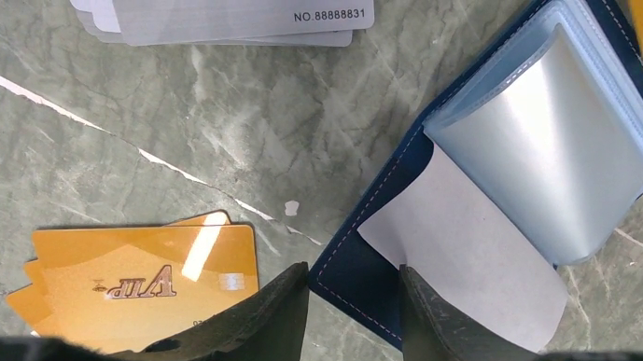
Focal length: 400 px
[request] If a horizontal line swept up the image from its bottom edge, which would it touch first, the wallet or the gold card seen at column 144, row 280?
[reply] the gold card
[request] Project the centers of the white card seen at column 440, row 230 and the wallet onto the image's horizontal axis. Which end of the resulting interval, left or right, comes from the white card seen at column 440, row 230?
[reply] left
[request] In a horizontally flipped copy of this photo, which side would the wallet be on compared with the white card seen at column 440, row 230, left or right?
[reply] left
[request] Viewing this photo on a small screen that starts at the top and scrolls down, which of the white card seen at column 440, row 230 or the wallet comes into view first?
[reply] the wallet
